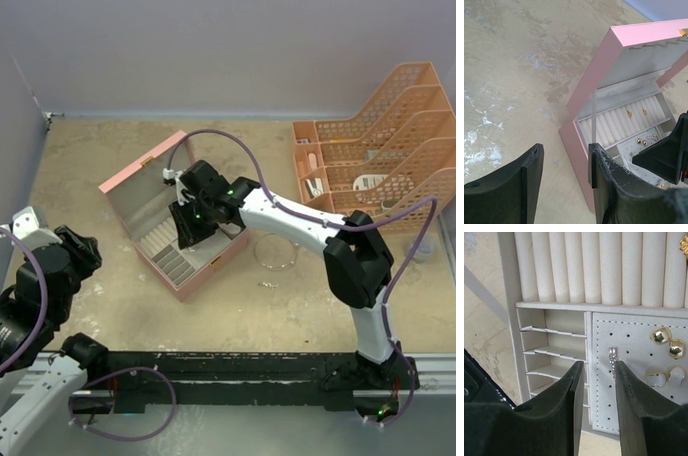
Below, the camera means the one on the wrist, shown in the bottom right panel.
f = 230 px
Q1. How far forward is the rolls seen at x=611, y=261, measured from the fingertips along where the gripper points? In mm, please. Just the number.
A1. 51

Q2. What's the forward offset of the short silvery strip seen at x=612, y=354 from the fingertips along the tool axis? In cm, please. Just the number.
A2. 1.1

